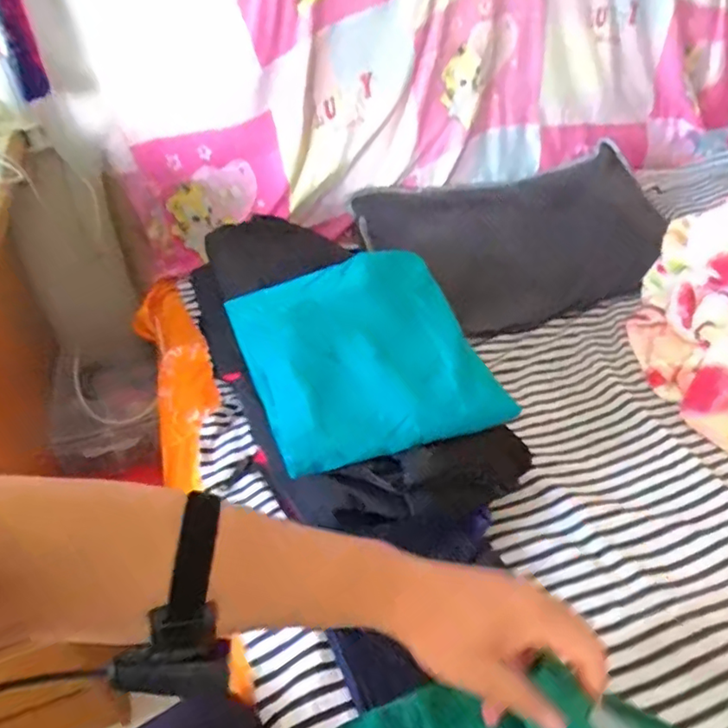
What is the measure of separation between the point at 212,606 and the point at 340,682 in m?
0.270

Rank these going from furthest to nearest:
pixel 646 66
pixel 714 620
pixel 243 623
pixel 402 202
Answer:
pixel 646 66
pixel 402 202
pixel 714 620
pixel 243 623

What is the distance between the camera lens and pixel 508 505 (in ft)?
2.383

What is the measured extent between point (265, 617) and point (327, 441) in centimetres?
26.4

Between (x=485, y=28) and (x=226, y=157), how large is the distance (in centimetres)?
53.6

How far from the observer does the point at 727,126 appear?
4.746 ft

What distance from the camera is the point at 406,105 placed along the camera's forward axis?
114.0 centimetres

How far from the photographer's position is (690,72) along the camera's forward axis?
1.320 meters

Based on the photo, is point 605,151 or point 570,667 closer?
point 570,667

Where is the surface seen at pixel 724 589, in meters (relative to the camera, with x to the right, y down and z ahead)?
(0.381, 0.238, 0.638)

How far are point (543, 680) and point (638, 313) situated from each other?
813mm

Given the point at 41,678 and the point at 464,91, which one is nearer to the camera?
the point at 41,678

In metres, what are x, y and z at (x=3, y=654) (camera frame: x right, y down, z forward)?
(-0.192, 0.155, 0.322)

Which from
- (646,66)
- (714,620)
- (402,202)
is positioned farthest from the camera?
(646,66)

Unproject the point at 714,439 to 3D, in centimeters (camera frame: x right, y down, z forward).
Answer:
(47.9, 10.3, 82.6)

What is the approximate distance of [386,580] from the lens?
369 millimetres

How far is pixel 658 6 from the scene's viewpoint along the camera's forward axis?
3.990 ft

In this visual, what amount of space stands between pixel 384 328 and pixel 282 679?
387mm

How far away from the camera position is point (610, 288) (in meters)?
1.123

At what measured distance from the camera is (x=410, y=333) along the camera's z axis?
2.377 ft

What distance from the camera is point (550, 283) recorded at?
114.8 centimetres

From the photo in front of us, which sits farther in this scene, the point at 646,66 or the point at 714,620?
the point at 646,66

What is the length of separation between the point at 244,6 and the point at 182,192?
0.330m
